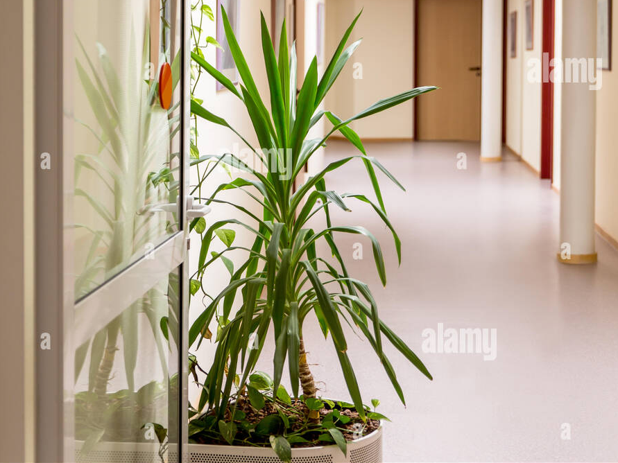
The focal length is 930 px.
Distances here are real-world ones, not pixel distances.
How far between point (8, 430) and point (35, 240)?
0.31m

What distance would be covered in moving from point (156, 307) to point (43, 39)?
949 mm

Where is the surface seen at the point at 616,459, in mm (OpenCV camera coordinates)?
(1066, 791, 3320)

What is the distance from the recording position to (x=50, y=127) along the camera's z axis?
1.48m

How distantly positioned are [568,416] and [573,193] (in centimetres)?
337

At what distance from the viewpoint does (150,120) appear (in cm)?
223

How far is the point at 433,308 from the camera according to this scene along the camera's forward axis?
5496mm

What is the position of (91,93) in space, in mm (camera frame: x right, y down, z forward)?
(-411, -260, 1722)

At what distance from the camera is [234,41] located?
270cm

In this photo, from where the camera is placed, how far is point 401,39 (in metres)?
16.5

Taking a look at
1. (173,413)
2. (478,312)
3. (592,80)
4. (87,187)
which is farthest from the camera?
(592,80)

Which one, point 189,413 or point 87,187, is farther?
point 189,413

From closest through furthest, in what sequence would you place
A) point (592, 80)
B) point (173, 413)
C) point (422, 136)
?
point (173, 413), point (592, 80), point (422, 136)

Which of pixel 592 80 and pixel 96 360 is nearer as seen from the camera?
pixel 96 360

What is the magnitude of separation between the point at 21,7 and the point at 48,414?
668mm

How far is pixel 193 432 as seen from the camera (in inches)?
110

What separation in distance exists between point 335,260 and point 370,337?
438cm

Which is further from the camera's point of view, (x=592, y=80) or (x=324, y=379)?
(x=592, y=80)

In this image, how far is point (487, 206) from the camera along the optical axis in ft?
30.2

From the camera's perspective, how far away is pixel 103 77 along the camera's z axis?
181cm

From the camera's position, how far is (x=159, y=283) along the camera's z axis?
2.25m

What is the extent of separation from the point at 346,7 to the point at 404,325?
40.7 ft

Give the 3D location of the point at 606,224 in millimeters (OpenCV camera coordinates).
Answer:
(2451, -58, 7810)
